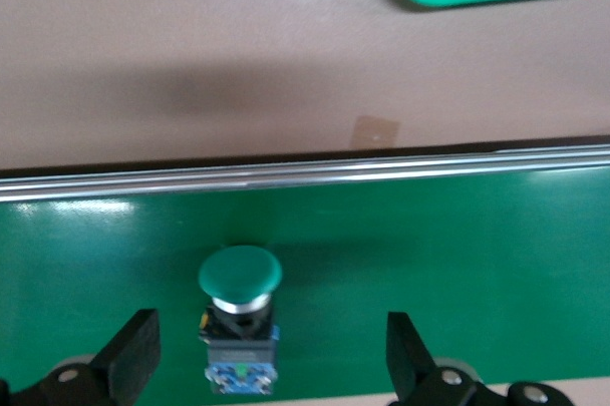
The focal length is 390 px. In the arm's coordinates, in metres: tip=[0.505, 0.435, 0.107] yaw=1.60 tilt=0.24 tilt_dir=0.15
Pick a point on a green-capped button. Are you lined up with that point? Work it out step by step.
Green-capped button: pixel (238, 274)
Where the gripper would land: (278, 274)
Offset right in the picture ≈ -0.020 m
Offset up in the picture ≈ 0.001 m
Picture right, in the arm's axes = (cos(yaw), sin(yaw)) = (cos(1.60), sin(1.60)) = (-0.029, 1.000)
Picture up, in the arm's axes = (-sin(yaw), cos(yaw)) = (-1.000, -0.029)
Move = offset right · picture right + offset up · picture up = -0.020 · (-0.029, 1.000) + 0.001 · (-1.000, -0.029) = (0.000, -0.020) m
New position = tip + move = (0.505, 0.435) + (0.000, -0.020) = (0.505, 0.415) m
Length of the move = √(0.000² + (-0.020)²) = 0.02000 m
Lined up (within 0.02 m)? 0.02000 ≥ 0.02, so no
